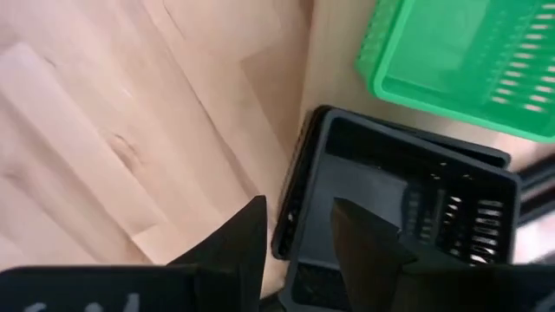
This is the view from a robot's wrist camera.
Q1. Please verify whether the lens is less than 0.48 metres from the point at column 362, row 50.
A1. yes

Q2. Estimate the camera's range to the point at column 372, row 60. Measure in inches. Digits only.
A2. 6.9

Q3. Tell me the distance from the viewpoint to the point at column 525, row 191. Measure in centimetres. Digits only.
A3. 35.2

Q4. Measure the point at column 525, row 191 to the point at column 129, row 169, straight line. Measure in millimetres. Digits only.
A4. 461

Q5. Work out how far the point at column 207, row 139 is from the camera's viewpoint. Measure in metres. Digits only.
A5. 0.267

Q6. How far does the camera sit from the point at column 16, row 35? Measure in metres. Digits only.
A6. 0.211

